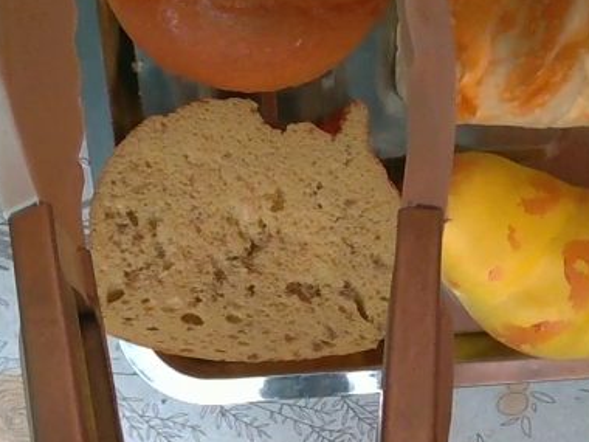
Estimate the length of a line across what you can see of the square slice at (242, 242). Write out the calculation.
Actual size ≈ 8.8 cm
Edges: (237, 361), (250, 101)
Size in the image = √((250 − 237)² + (361 − 101)²) = 260 px
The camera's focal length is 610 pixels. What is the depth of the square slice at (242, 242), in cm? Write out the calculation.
Distance = focal length × actual size ÷ size in the image = 610 × 8.8 ÷ 260 = 20.6 cm
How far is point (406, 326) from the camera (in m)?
0.081
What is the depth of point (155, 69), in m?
0.214
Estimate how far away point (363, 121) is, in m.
0.195
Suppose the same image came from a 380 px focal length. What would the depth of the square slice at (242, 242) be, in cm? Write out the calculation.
Distance = focal length × actual size ÷ size in the image = 380 × 8.8 ÷ 260 = 12.9 cm
